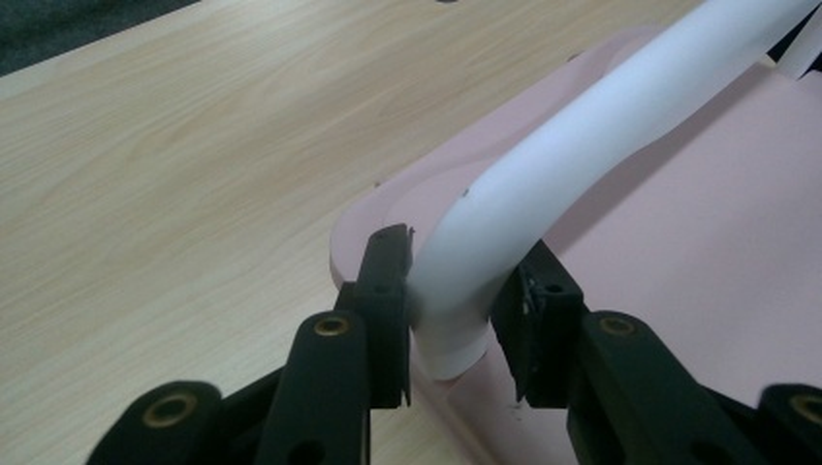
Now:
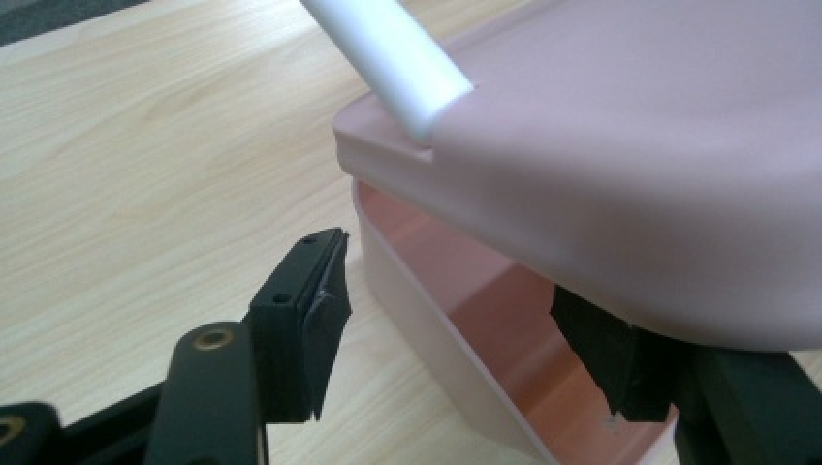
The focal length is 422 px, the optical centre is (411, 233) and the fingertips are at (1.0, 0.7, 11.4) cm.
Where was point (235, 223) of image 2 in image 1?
[226, 264]
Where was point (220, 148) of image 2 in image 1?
[207, 186]
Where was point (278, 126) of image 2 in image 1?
[266, 160]
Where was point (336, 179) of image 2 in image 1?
[327, 212]
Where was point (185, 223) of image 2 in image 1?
[176, 267]
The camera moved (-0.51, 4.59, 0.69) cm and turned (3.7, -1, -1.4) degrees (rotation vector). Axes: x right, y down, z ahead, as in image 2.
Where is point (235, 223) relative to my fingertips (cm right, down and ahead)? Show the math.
Match in image 1: (226, 264)
Lens distortion: small
Corrected for the turn = (226, 264) rotated by (-3.7, 1, 1.4) degrees = (233, 287)
Parallax in y = 287 − 223 = 64 px
Pixels from centre = 287 − 233 = 54 px
Depth = (focal length × move down − pixels from centre × move ahead) / parallax = (422 × 4.59 − 54 × 0.69) / 64 = (1936.98 − 37.26) / 64 = 1899.72 / 64 = 29.7 cm
Right of the camera = (x − centre x) × depth / focal length = (235 − 411) × 29.7 / 422 = -12.4 cm
Down from the camera = (y − centre y) × depth / focal length = (223 − 233) × 29.7 / 422 = -0.7 cm
Offset = (right, down, depth) − fingertips = (-12.4, -0.7, 29.7) − (1.0, 0.7, 11.4) = (-13.4, -1.4, 18.3) cm
If I closed now, would that point be between the fingertips? no
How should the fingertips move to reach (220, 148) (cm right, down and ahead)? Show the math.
Match in image 1: (207, 186)
Lens distortion: small
Corrected for the turn = (207, 186) rotated by (-3.7, 1, 1.4) degrees = (218, 209)
Parallax in y = 209 − 148 = 61 px
Pixels from centre = 209 − 233 = -24 px
Depth = (focal length × move down − pixels from centre × move ahead) / parallax = (422 × 4.59 − (-24) × 0.69) / 61 = (1936.98 − (-16.56)) / 61 = 1953.54 / 61 = 32.0 cm
Right of the camera = (x − centre x) × depth / focal length = (220 − 411) × 32.0 / 422 = -14.5 cm
Down from the camera = (y − centre y) × depth / focal length = (148 − 233) × 32.0 / 422 = -6.4 cm
Offset = (right, down, depth) − fingertips = (-14.5, -6.4, 32.0) − (1.0, 0.7, 11.4) = (-15.5, -7.1, 20.6) cm
If I closed now, would that point be between the fingertips? no
